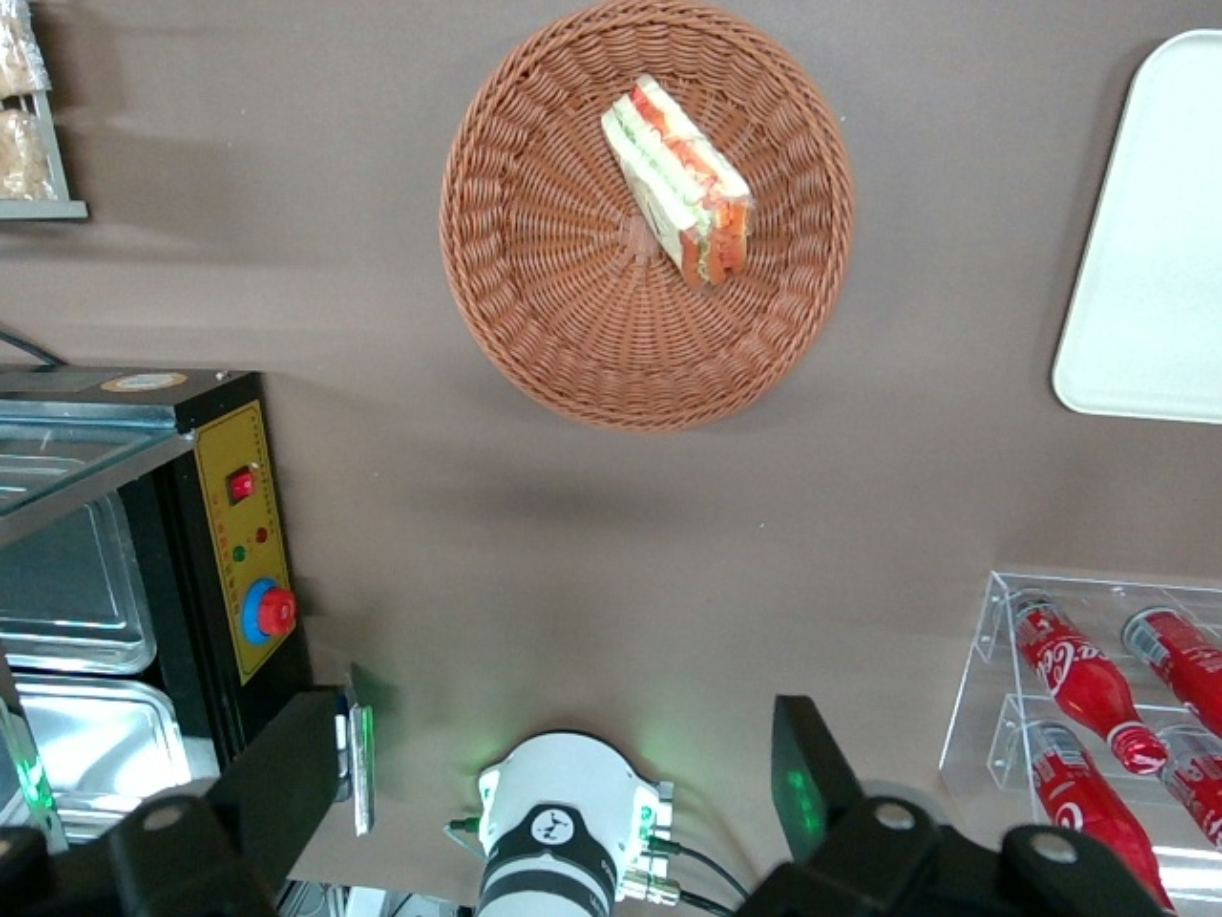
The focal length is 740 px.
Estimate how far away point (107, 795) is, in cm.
71.1
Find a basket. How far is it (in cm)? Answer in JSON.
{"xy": [554, 230], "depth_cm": 57.4}
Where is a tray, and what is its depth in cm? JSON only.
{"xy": [1152, 251], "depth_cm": 54.7}
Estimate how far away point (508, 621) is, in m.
0.719
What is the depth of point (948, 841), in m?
0.104
